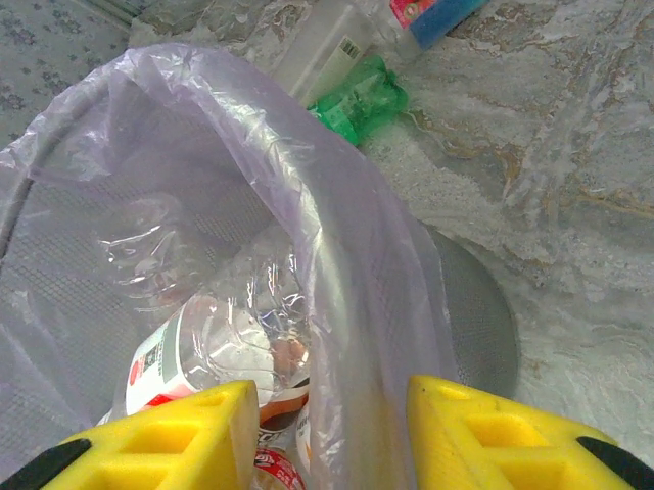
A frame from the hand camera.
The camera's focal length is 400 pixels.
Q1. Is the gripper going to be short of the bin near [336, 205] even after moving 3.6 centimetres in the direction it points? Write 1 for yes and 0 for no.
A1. 0

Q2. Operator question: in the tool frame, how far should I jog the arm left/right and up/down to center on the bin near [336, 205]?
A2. right by 0.1 centimetres, up by 4.1 centimetres

